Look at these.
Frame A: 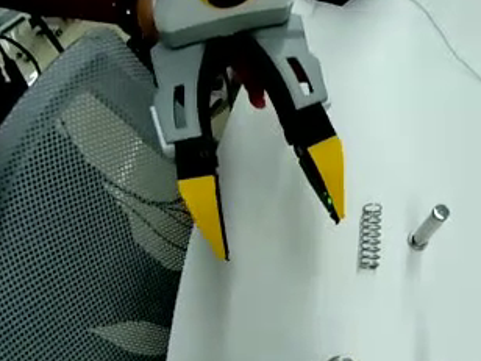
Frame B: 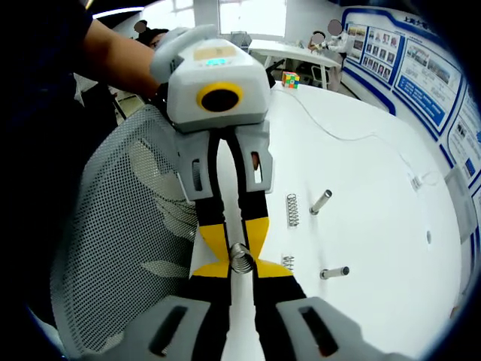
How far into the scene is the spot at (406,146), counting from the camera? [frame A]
about 0.279 m
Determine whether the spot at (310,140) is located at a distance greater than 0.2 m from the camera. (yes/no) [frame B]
yes
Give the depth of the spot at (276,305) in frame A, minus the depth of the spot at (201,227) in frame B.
0.107 m
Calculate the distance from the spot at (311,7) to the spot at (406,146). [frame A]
about 0.279 m
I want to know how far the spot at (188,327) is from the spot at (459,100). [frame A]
about 0.353 m
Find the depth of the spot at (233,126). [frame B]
about 0.127 m
